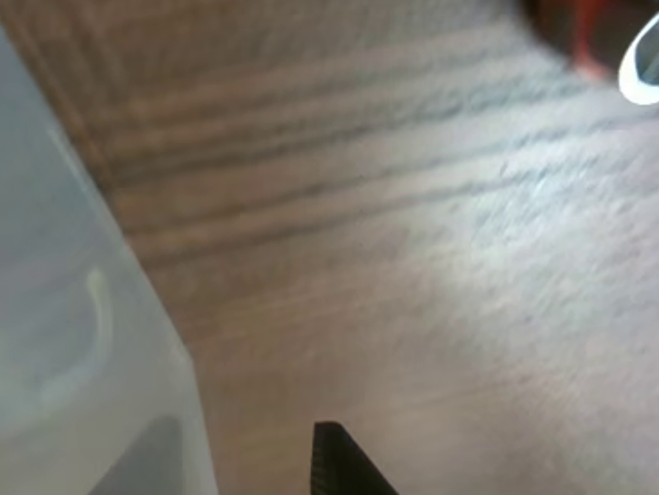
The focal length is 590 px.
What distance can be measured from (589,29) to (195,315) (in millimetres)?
93

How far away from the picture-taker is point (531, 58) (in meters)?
0.115

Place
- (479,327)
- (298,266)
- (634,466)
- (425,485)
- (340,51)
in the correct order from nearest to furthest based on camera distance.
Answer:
1. (340,51)
2. (298,266)
3. (479,327)
4. (425,485)
5. (634,466)

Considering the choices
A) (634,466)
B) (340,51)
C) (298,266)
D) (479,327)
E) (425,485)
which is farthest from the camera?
(634,466)

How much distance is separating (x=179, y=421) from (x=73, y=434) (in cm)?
2.8

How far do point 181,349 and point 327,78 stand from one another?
0.234 feet

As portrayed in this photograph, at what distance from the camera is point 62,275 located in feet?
0.380

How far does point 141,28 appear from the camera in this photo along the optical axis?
9.1 centimetres

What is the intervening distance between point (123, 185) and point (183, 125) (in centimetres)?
1.7

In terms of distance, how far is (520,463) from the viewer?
20.4cm

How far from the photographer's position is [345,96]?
0.109 meters

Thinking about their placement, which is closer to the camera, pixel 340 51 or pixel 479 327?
pixel 340 51

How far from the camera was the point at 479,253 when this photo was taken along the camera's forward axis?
142mm

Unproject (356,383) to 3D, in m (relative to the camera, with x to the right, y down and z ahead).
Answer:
(0.006, 0.036, 0.160)

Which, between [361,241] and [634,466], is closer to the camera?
[361,241]

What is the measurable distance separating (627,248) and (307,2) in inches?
4.03

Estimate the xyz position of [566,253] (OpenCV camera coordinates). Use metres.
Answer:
(0.055, 0.001, 0.150)

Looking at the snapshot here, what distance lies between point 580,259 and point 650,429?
0.296ft

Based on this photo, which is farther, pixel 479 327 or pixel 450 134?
pixel 479 327

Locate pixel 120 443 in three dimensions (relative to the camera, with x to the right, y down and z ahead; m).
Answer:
(-0.055, 0.052, 0.150)

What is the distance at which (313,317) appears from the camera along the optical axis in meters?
0.141

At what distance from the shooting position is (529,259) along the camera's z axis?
14.8 cm

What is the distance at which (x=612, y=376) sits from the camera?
0.610 feet
